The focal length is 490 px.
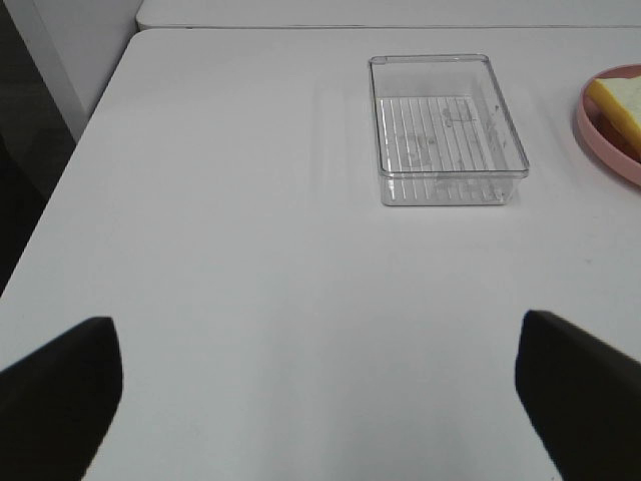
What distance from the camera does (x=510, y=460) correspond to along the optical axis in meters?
0.328

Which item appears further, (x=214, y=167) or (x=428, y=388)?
(x=214, y=167)

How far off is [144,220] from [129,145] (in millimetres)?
114

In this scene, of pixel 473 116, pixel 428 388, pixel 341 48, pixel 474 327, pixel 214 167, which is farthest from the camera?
pixel 341 48

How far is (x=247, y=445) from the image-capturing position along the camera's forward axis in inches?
13.24

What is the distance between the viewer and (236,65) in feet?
2.081

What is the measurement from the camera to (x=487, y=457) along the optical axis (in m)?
0.329

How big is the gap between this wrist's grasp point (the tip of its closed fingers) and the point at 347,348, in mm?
270

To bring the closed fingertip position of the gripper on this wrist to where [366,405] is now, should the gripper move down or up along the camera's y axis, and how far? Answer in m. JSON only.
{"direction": "down", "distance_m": 0.101}

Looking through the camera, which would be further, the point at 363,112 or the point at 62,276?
the point at 363,112

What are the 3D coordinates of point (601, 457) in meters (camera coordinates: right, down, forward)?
(0.052, 0.044, 0.091)

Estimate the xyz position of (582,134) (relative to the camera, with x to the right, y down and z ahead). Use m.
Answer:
(0.286, -0.091, 0.541)

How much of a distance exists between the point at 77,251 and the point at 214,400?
0.639ft

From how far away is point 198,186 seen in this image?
1.626ft

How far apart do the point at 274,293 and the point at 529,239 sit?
234mm

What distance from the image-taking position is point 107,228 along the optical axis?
1.513ft

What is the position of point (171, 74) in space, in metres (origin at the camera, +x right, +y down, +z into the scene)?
(-0.184, -0.180, 0.623)

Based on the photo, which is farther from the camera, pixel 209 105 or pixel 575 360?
pixel 209 105

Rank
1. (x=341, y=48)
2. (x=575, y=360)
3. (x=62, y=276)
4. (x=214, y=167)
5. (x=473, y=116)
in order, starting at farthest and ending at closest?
(x=341, y=48)
(x=473, y=116)
(x=214, y=167)
(x=62, y=276)
(x=575, y=360)

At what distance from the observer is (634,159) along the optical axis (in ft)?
1.625

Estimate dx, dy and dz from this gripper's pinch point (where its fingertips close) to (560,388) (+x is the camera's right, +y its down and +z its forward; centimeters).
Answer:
(5.0, 0.3, -1.7)

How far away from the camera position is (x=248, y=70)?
2.058 feet

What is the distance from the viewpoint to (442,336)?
387 mm

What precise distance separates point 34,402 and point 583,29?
77.7 centimetres

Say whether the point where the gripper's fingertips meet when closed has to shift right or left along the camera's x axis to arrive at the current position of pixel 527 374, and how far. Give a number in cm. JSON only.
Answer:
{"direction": "right", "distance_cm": 4.9}

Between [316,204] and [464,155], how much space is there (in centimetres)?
17.0

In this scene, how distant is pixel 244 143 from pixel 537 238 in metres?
0.308
